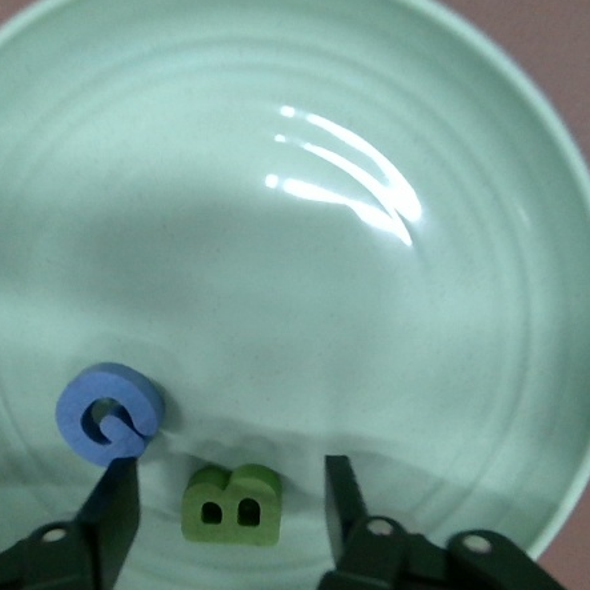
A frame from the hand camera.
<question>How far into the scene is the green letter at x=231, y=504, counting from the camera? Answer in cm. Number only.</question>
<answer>15.3</answer>
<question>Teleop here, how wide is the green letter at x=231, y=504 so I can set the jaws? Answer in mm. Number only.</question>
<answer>21</answer>
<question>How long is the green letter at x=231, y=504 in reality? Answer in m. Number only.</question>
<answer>0.030</answer>
